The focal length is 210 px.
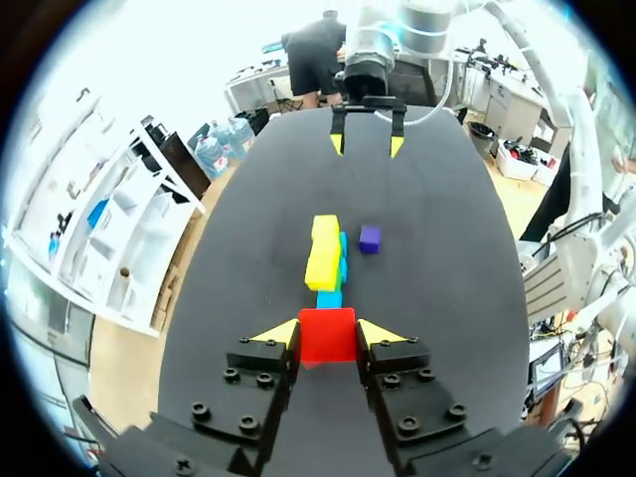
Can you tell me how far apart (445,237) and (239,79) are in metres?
2.96

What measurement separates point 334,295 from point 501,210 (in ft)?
1.28

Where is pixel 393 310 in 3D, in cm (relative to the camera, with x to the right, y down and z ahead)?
(9.6, 9.9, 28.5)

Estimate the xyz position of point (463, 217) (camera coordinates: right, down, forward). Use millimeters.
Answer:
(261, -50, 339)

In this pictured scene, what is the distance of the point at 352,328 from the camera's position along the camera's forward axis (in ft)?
0.35

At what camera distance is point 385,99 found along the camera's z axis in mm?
289

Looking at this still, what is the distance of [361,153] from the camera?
0.48 meters

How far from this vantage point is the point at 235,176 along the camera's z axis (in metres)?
0.53

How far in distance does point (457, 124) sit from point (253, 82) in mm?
3041

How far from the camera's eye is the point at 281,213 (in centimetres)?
42.0

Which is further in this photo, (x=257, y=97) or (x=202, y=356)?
(x=257, y=97)

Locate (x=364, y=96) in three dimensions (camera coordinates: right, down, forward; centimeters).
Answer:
(6.5, -25.8, 30.0)

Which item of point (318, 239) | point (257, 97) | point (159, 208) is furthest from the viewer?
point (257, 97)

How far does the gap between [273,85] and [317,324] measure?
2397mm

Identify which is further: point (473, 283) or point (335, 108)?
point (335, 108)

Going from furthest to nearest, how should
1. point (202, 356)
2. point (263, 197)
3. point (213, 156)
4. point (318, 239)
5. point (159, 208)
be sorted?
1. point (213, 156)
2. point (159, 208)
3. point (263, 197)
4. point (202, 356)
5. point (318, 239)

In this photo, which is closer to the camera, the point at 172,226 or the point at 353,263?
the point at 353,263

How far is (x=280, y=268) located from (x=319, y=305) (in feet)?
0.36

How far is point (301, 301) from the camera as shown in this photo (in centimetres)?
31.8

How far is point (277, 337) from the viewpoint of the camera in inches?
3.36

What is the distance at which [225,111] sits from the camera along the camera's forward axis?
221.7 centimetres

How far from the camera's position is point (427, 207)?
1.197 feet

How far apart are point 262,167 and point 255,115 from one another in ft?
7.10
